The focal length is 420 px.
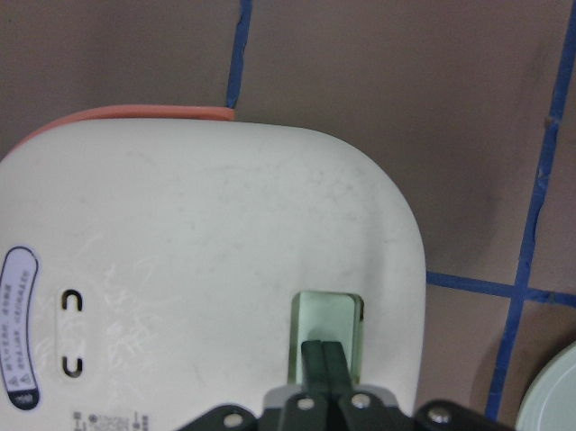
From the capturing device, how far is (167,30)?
1.076 feet

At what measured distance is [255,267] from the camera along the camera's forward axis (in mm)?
146

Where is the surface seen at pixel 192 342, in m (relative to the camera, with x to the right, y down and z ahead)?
(-0.034, 0.046, 0.150)

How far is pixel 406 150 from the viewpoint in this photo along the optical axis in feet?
1.054

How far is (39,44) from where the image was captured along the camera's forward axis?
338mm

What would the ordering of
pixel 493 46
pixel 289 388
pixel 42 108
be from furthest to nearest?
pixel 42 108 → pixel 493 46 → pixel 289 388

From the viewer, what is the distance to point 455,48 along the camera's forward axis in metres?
0.310

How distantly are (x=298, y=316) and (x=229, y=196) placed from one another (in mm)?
49

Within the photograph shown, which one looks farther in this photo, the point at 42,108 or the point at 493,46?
the point at 42,108

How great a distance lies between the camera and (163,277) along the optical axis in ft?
0.488

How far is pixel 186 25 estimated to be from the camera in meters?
0.326

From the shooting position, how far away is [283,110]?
32.6cm

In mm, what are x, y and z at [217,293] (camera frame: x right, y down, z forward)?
(-25, 28, 148)

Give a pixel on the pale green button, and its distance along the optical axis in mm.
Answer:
[331, 310], 147 mm

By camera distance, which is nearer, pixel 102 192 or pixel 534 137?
pixel 102 192

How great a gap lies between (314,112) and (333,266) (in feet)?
0.671

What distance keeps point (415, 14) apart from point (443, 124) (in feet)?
0.279

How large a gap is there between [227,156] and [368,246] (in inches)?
2.32
